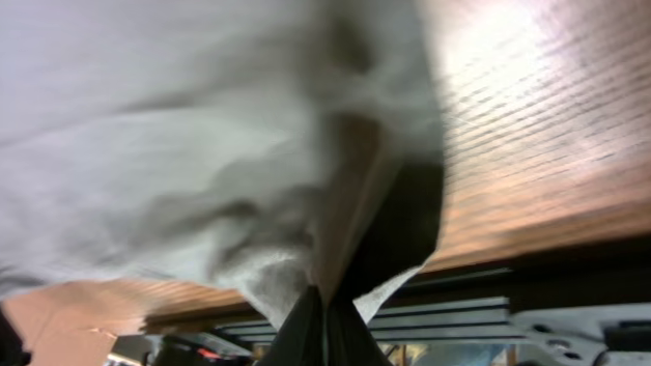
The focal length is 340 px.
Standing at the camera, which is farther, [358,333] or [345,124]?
[345,124]

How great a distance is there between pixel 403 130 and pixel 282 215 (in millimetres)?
78

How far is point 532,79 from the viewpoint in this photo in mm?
96

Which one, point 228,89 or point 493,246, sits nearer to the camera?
point 228,89

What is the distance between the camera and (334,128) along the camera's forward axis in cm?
12.3

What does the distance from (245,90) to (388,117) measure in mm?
52

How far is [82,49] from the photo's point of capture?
123 millimetres

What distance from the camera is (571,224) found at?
0.137m

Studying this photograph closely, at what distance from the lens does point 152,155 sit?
161 millimetres

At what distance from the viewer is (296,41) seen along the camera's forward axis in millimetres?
102

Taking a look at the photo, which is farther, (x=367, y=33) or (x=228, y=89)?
(x=228, y=89)

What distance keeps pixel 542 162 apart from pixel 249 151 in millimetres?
112

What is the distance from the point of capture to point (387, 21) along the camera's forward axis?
9.2 cm

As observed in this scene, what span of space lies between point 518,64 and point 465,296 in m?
0.121

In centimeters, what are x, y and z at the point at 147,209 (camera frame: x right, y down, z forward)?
(-10.7, 1.6, 20.1)

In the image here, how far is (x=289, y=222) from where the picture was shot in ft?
0.558

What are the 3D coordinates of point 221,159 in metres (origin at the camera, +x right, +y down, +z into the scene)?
(-0.047, -0.011, 0.151)

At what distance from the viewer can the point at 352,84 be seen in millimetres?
109

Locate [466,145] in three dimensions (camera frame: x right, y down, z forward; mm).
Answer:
(50, -13, 119)

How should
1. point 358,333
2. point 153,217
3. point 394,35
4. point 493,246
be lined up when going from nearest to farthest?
point 358,333, point 394,35, point 493,246, point 153,217

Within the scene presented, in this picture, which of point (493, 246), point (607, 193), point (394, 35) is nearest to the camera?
point (394, 35)

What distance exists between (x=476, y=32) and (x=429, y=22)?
0.013 m

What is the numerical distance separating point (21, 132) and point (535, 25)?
0.230 meters
